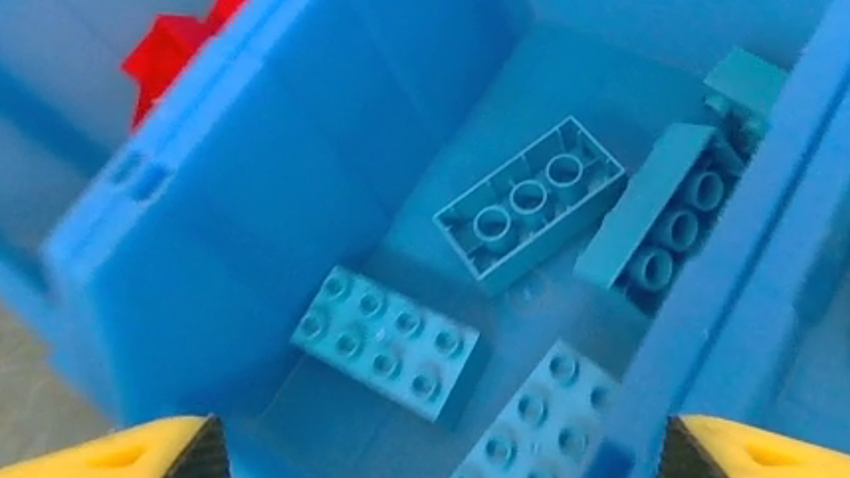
Q: Compute the distance along the gripper's forward axis from the finger tips to the blue lego at (547, 195). (in mm)
A: 176 mm
Q: Sideways, where's the light blue brick at (385, 340) compared to the fingertips (mm)?
A: left by 19 mm
Q: If we only count the gripper's forward direction, how far is the light blue brick at (385, 340) from the fingertips (mm)?
A: 146 mm
Q: How far across, left or right, is the blue lego at (547, 195) from the jaws (mm)?
A: right by 38 mm
